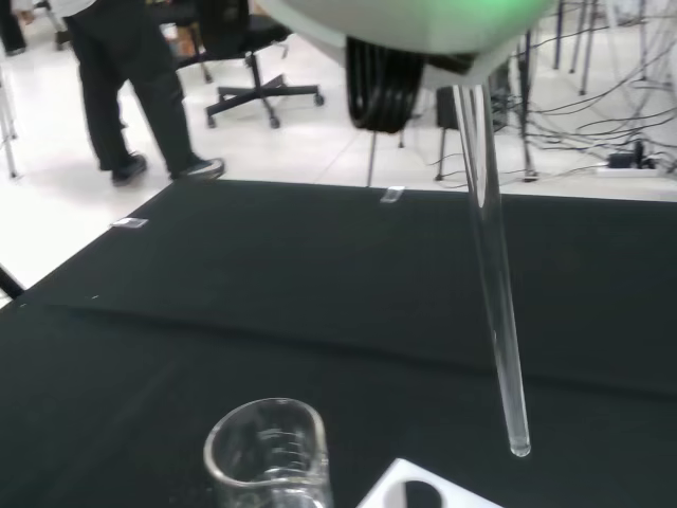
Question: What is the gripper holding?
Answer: A clear glass rod or tube

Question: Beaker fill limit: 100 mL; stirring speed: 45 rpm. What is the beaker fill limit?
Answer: The beaker fill limit is 100 mL.

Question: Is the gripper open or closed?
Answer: It looks closed on the object it's holding.

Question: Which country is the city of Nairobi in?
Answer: Nairobi is in Kenya.

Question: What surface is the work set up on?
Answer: A table with a black cover

Question: Calculate the distance from pixel (101, 209) to the spot seen at (419, 491). [m] Reply in plain English.
Answer: The spot seen at (419, 491) lies at a distance from pixel (101, 209) of about 2.52 meters.

